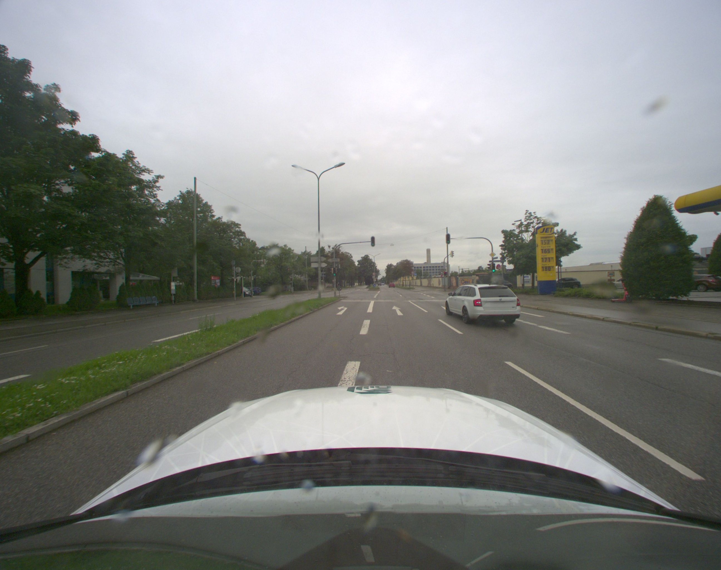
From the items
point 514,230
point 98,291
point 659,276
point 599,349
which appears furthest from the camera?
point 514,230

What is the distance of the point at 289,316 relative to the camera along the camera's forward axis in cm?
1115

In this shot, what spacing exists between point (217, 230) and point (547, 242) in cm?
3489

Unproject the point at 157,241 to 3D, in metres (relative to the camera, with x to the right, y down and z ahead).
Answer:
(-14.47, -2.86, 18.79)

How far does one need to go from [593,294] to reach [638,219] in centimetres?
488

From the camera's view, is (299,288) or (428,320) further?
(299,288)

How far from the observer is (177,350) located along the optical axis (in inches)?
217

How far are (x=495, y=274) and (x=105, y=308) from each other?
148 ft

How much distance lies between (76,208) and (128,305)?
332 inches

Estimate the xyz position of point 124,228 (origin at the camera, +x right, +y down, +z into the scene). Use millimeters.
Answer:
(-14801, -3320, 16570)

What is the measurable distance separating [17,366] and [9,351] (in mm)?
3360

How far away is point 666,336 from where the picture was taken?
7.12m

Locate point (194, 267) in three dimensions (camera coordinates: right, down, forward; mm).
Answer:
(-17093, -1617, 26917)

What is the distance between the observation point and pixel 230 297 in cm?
3395

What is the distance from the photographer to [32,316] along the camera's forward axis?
1435cm

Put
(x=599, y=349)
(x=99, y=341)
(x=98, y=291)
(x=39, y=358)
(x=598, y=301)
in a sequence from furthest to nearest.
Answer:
(x=98, y=291), (x=598, y=301), (x=99, y=341), (x=39, y=358), (x=599, y=349)

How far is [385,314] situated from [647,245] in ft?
46.0

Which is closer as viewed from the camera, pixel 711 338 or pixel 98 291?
pixel 711 338

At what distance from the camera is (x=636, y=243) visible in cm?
1432

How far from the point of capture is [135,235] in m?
16.6

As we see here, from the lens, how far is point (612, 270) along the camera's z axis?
15927 mm

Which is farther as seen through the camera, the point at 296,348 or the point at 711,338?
the point at 711,338

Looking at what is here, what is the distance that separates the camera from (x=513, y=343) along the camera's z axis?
667 cm
